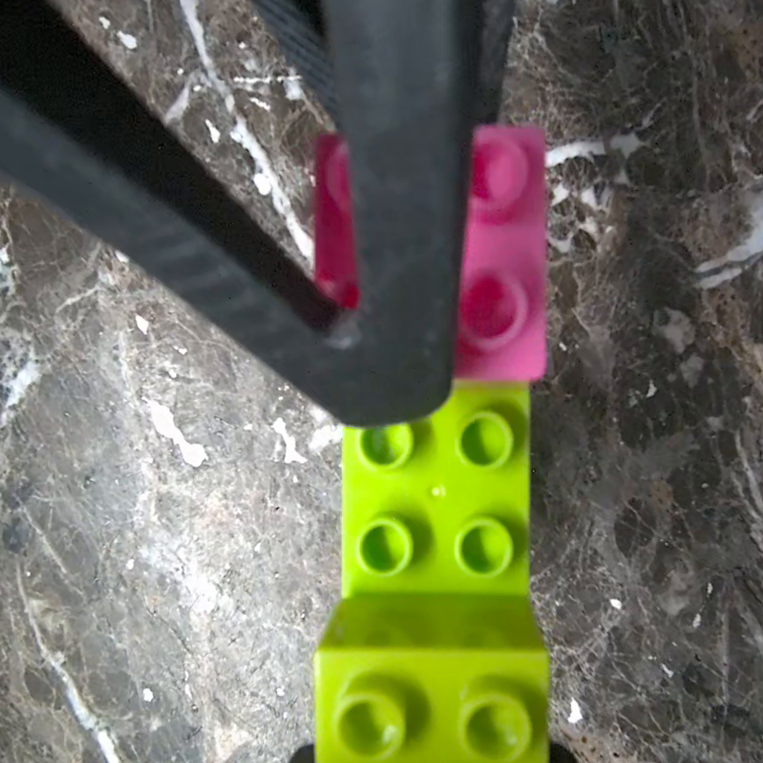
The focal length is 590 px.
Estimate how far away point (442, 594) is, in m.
0.093
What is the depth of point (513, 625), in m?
0.084
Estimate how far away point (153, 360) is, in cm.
23.2
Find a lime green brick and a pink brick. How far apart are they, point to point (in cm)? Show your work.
Lime green brick: pixel (429, 666), depth ~ 7.8 cm
Pink brick: pixel (505, 253), depth ~ 7.7 cm
Gap in the image plane ~ 5.2 cm
Depth gap = 7.8 - 7.7 = 0.1 cm
Straight-line distance = sqrt(gap in the image plane**2 + depth gap**2) = sqrt(5.2**2 + 0.1**2) = 5.2 cm
